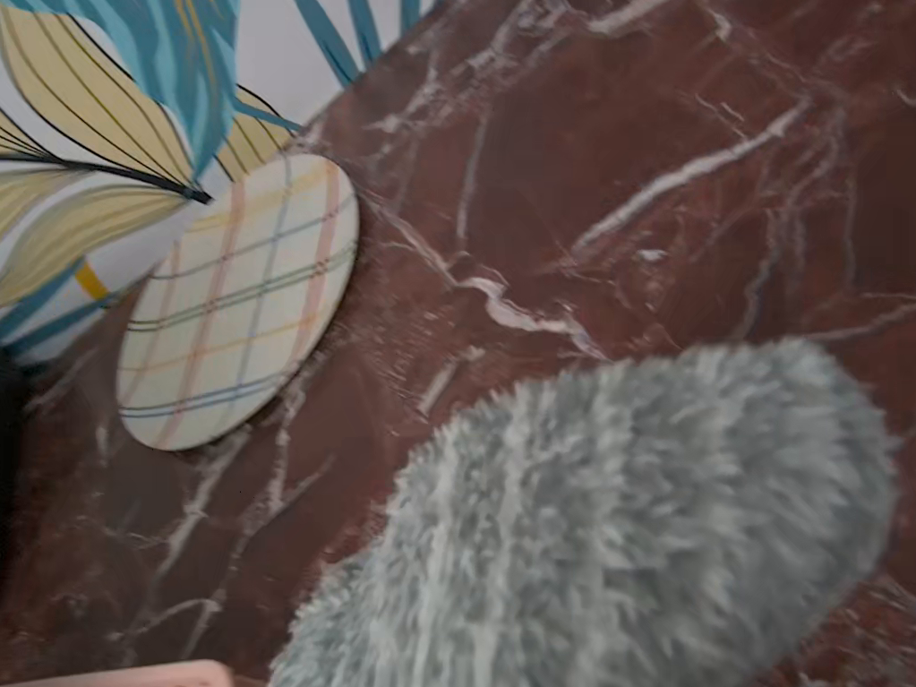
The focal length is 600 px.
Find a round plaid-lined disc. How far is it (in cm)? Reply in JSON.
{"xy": [241, 302], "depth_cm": 48.3}
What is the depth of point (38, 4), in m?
0.466
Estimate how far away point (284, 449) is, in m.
0.394
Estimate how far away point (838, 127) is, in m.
0.290
